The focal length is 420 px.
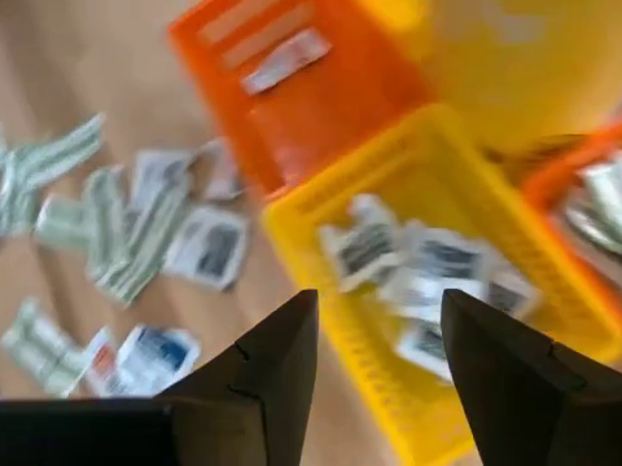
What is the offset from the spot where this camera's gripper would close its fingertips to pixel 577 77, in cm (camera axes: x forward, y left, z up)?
(3.7, -7.8, 7.6)

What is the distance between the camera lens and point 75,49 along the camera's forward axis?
386mm

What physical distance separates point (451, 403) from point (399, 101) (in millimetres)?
182

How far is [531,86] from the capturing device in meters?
0.156

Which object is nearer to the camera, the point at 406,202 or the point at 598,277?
the point at 598,277

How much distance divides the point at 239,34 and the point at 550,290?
0.264 m

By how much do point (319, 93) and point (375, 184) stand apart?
92mm

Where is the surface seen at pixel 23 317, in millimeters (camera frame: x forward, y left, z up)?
(330, 213, -63)

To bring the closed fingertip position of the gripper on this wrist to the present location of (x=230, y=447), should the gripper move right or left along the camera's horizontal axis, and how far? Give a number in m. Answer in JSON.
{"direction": "left", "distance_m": 0.029}

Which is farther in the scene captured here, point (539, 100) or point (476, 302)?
point (539, 100)

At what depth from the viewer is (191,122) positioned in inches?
13.10

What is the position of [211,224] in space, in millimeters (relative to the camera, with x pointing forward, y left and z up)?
(301, 69, 6)

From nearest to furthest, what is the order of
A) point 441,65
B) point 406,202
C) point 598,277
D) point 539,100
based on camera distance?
point 539,100, point 441,65, point 598,277, point 406,202

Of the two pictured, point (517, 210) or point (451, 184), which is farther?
point (451, 184)

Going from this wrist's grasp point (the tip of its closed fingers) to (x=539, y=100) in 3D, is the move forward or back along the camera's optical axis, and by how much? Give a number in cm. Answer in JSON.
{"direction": "forward", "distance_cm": 5.4}

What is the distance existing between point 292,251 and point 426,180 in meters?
0.100

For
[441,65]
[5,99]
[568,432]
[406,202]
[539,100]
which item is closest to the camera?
[568,432]

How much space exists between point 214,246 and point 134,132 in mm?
126

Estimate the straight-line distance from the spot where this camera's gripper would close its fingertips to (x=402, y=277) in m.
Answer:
0.132

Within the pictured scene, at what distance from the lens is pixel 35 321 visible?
325 millimetres

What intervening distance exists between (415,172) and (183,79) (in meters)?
0.206

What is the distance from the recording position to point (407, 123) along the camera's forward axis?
8.76 inches

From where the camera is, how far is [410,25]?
0.234 m

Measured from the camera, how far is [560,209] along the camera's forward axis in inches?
8.35

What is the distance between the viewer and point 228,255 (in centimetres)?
29.3

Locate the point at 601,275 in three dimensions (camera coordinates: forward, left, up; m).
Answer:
(0.210, -0.155, -0.023)

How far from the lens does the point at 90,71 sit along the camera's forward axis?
1.229 ft
